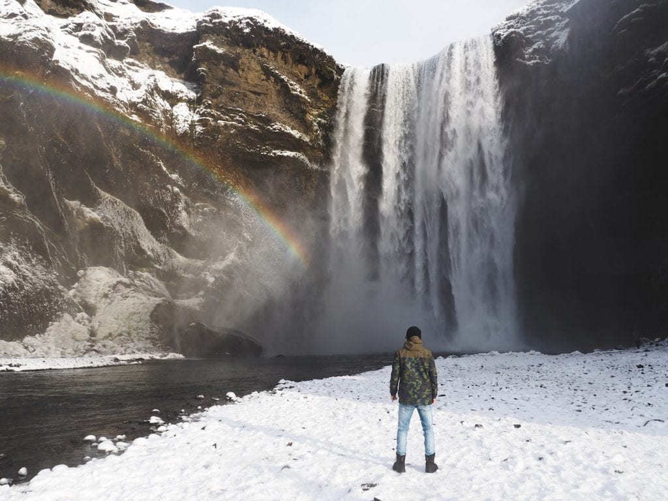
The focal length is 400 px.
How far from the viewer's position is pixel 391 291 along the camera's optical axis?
46.4 m

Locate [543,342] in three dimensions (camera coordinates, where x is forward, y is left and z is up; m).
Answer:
(39.69, -20.71, -9.11)

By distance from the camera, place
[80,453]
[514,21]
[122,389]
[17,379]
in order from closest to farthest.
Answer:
[80,453]
[122,389]
[17,379]
[514,21]

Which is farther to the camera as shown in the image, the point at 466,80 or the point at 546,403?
the point at 466,80

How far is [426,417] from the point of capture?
6254mm

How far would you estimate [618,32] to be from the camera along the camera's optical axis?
113ft

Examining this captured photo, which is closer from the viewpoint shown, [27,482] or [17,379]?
[27,482]

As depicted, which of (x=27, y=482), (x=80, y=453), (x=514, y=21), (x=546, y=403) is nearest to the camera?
(x=27, y=482)

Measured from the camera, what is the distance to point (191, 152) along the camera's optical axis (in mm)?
44188

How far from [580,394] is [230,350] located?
2956 cm

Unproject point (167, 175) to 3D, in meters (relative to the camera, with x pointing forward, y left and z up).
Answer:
(42.34, 17.56, 7.87)

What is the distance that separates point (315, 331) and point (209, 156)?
2340 cm

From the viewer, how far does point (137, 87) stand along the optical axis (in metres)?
42.8

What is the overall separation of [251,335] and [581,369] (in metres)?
32.8

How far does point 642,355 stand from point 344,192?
34380mm

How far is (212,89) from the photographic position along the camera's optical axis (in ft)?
150

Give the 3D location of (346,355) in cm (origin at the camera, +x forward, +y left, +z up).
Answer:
(3825, -115, -996)

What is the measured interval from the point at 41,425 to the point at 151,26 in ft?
161

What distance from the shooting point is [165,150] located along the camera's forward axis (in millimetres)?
42531

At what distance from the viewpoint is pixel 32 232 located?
1283 inches

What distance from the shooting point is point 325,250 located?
49.3 m

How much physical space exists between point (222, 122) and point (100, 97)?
11937mm

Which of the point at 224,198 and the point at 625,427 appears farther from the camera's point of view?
the point at 224,198
